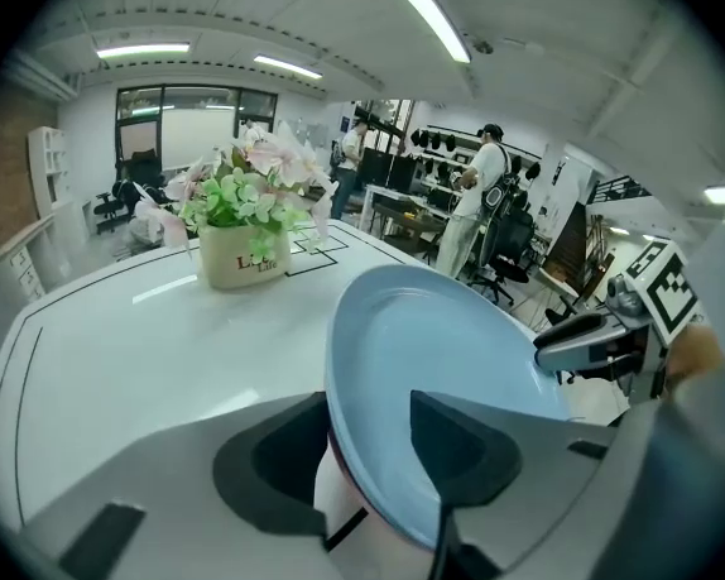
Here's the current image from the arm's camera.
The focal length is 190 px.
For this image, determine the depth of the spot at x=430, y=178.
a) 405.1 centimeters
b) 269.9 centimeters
b
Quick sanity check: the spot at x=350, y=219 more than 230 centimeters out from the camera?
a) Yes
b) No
a
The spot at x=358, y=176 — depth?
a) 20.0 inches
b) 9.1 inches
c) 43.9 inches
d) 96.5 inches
d
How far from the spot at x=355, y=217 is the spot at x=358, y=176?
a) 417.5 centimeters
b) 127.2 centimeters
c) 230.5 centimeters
b
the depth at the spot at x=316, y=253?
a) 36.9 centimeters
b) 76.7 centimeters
a
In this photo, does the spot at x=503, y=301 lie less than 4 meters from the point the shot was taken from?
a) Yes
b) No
a
